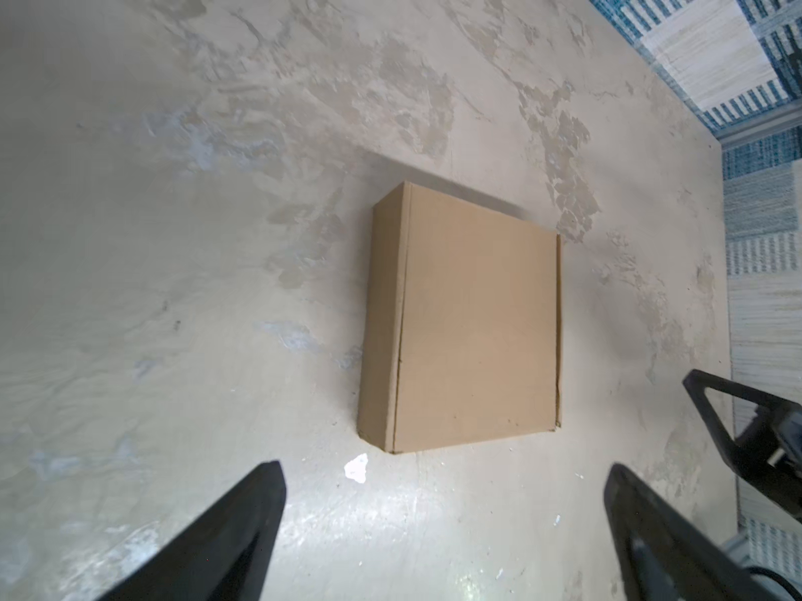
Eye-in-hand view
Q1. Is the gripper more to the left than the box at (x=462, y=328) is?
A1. yes

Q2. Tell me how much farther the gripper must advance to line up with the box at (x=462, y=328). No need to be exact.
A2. 130 millimetres

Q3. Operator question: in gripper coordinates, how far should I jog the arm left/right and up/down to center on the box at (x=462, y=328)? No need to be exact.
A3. 16 millimetres right; 35 millimetres down

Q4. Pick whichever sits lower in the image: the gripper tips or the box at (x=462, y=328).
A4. the gripper tips

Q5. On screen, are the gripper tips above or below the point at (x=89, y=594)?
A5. above

